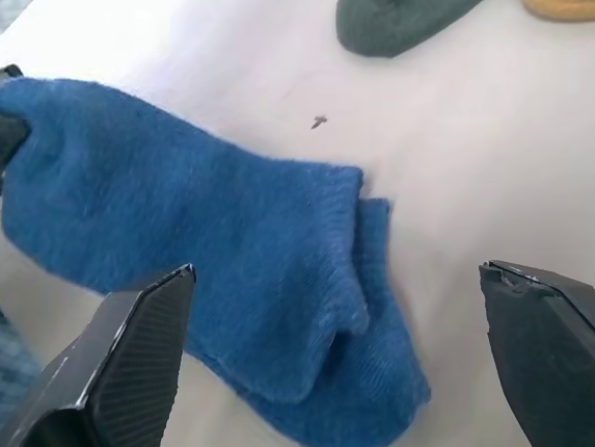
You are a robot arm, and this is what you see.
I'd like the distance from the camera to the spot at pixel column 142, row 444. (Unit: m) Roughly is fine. 0.07 m
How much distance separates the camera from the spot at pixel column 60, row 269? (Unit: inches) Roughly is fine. 6 in
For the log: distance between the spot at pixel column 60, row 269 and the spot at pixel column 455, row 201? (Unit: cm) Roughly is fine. 14 cm
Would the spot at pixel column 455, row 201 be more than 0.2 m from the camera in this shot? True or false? False
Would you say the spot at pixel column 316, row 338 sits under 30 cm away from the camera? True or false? True
